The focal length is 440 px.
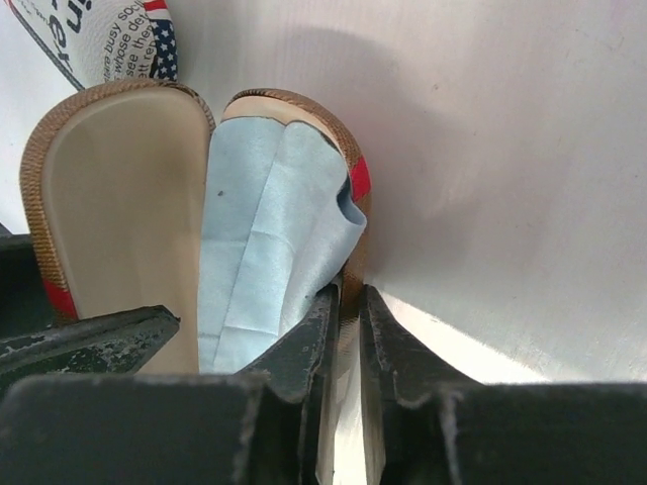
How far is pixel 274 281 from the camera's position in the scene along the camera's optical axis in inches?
5.81

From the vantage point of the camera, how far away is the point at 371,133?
0.136 meters

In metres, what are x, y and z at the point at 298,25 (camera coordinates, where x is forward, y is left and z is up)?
(0.140, 0.008, 0.070)

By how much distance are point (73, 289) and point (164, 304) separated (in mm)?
31

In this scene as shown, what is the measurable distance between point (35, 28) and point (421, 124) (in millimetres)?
162

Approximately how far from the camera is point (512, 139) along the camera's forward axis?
0.356 feet

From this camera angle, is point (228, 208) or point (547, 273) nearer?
point (547, 273)

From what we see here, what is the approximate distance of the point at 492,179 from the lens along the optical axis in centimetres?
11.5

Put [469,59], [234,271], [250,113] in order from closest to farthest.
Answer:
[469,59]
[250,113]
[234,271]

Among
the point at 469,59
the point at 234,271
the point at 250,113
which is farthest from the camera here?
the point at 234,271

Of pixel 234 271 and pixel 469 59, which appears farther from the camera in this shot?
pixel 234 271

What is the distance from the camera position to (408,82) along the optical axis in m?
0.122

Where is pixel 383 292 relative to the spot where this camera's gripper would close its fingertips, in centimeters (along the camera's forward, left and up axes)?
(0.5, -1.2, -0.1)

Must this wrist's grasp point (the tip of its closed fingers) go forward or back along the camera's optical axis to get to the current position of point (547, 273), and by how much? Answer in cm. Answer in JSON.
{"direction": "back", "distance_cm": 3.6}

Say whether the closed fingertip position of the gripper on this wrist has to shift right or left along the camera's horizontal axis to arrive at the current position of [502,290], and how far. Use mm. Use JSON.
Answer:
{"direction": "right", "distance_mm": 43}

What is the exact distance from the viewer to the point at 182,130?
133mm

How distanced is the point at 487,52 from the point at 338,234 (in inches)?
2.38

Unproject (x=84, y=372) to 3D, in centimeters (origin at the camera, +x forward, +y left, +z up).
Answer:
(12.4, 6.6, -3.6)

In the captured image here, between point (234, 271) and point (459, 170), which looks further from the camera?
point (234, 271)

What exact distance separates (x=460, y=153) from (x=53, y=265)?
113 millimetres

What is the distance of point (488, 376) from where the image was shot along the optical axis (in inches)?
5.38

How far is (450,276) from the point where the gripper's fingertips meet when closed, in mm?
35

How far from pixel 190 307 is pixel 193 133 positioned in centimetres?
6.0

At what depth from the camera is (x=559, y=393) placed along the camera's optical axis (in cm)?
3.2

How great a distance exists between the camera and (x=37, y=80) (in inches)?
11.05

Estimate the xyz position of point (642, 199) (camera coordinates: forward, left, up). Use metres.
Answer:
(0.094, -0.073, 0.010)
